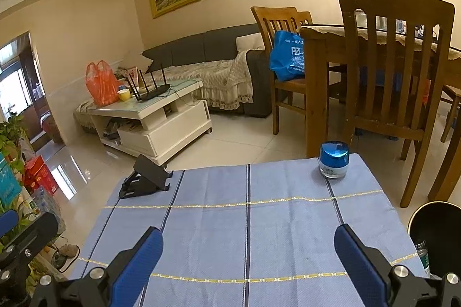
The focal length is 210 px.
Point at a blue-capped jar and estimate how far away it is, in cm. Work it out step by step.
Pixel: (335, 160)
Endpoints: (334, 141), (334, 179)
Size in the image = 179 - 141 = 38 px
True size ≈ 7.7 cm
Depth = focal length * true size / size in the image = 210 * 7.7 / 38 = 42.6 cm
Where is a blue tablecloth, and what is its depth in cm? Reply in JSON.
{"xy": [246, 238], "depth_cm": 33.5}
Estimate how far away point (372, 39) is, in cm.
52.2
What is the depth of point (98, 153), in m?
1.839
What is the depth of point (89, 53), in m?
2.243
